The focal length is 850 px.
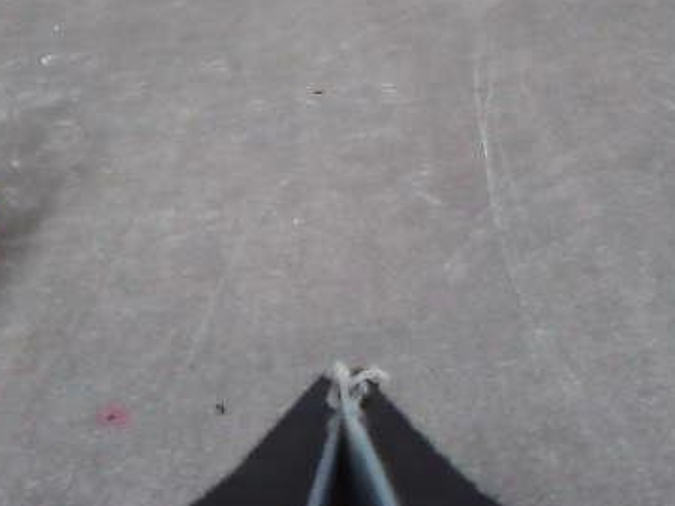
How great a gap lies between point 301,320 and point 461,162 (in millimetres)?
136

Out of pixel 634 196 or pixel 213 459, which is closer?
pixel 213 459

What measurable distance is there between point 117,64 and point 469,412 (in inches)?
14.05

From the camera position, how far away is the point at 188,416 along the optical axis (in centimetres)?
28.8

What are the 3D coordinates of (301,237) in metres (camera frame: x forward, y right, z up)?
(0.370, -0.016, 0.007)

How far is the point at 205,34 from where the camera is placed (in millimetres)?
571

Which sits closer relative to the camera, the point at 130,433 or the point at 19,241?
the point at 130,433

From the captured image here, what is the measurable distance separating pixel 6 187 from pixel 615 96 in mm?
322

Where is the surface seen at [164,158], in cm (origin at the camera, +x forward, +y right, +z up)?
(43.3, -8.8, 4.8)

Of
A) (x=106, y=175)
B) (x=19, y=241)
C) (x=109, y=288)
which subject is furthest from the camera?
(x=106, y=175)

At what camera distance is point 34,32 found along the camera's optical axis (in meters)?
0.587

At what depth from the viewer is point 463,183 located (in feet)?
1.308

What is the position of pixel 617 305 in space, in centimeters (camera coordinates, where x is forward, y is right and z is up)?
(32.1, 10.6, -2.0)

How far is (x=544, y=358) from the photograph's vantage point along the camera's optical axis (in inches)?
11.85

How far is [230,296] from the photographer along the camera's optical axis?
339 mm

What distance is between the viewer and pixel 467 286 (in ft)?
1.103

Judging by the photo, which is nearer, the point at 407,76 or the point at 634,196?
the point at 634,196

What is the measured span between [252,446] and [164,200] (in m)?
0.161

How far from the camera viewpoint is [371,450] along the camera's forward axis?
10.2cm

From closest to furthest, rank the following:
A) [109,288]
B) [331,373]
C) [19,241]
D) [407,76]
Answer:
[331,373]
[109,288]
[19,241]
[407,76]

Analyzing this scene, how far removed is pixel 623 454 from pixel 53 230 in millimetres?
258

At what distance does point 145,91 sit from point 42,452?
0.900 feet

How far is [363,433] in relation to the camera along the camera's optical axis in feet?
0.351
